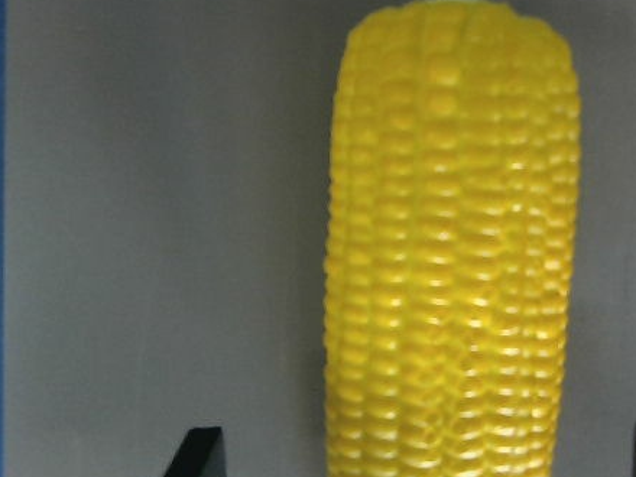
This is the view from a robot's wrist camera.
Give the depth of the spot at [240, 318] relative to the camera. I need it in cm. 17.0
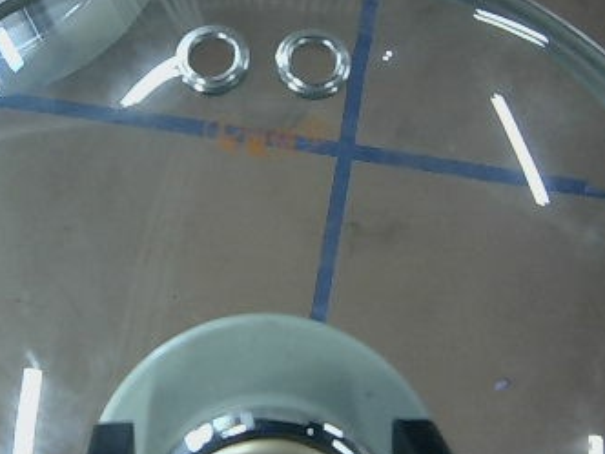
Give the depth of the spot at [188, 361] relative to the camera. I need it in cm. 16.5
